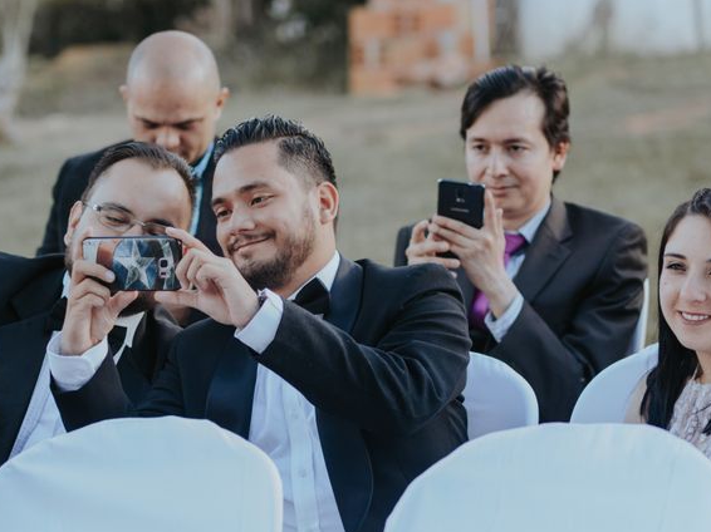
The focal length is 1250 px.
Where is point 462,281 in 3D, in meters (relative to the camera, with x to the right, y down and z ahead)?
(0.38, 0.06, 4.40)

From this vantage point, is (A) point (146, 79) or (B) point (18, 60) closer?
(A) point (146, 79)

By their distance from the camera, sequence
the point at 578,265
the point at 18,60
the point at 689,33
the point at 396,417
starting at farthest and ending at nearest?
the point at 18,60
the point at 689,33
the point at 578,265
the point at 396,417

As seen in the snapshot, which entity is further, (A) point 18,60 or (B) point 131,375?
(A) point 18,60

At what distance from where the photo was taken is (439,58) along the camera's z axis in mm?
10779

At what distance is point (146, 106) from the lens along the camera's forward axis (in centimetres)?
479

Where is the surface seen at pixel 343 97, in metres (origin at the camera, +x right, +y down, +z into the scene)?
(-0.11, -1.54, 11.45)

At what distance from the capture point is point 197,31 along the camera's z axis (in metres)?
13.0

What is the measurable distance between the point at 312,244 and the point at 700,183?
234 inches

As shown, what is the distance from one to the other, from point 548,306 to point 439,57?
6753mm

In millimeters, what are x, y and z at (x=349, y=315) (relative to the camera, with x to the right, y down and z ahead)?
(-14, 126, 3177)

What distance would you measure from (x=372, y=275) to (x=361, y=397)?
0.45 metres

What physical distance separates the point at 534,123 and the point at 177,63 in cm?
141

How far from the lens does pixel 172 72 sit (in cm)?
483

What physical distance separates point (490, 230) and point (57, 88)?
368 inches

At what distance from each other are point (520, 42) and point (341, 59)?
1.97 metres

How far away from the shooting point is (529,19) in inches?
417

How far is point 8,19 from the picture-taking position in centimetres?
1271

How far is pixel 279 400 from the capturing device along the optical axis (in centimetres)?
311

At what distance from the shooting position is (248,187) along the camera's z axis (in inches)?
125

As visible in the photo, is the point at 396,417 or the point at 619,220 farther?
the point at 619,220

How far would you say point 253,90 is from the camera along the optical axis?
12.1m

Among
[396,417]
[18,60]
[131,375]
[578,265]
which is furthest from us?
[18,60]
